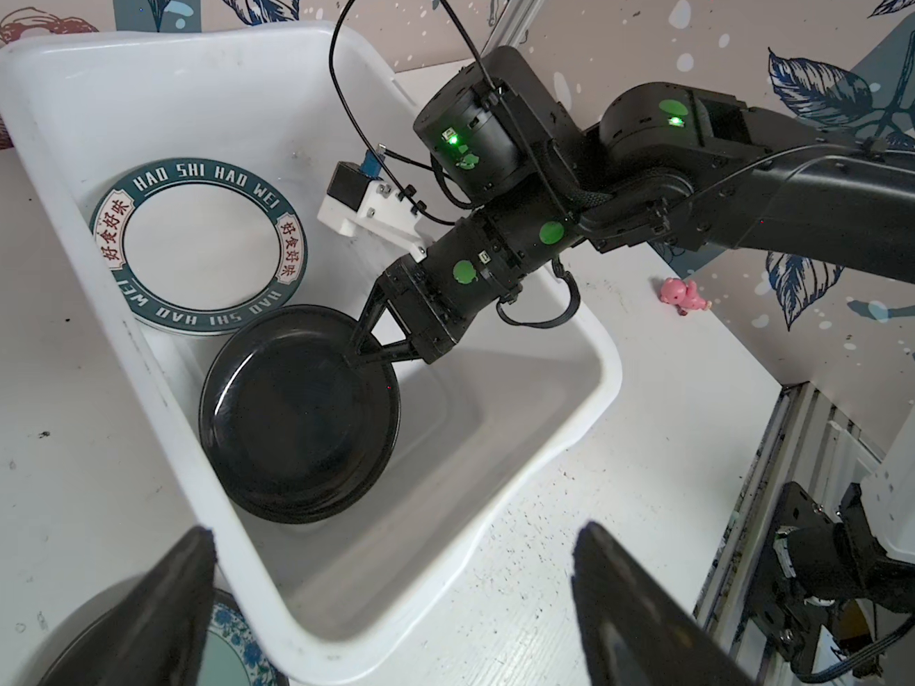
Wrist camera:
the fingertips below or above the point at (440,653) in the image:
above
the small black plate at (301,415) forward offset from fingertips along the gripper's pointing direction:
23.6 centimetres
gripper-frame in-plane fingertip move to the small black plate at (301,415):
7.1 centimetres to the left and 18.0 centimetres down
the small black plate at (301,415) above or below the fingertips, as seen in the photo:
above
